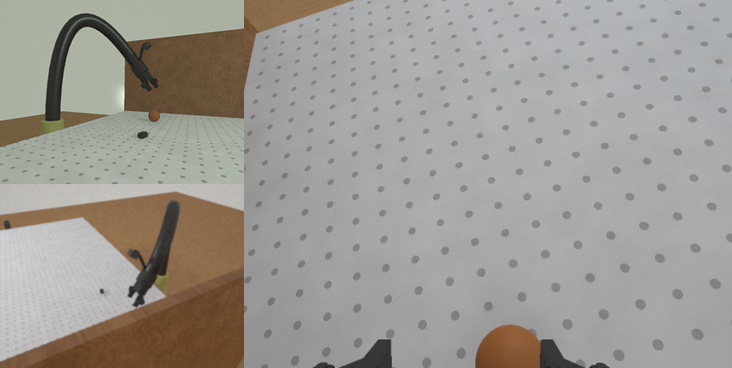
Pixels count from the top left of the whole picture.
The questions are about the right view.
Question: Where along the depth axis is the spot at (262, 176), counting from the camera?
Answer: ~0.475m

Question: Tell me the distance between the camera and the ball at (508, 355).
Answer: ~0.260m

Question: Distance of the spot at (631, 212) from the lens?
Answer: ~0.348m

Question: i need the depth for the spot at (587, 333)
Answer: ~0.306m

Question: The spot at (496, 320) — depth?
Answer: ~0.327m

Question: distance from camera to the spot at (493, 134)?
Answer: ~0.429m

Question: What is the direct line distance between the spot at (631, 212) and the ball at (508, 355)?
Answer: ~0.181m

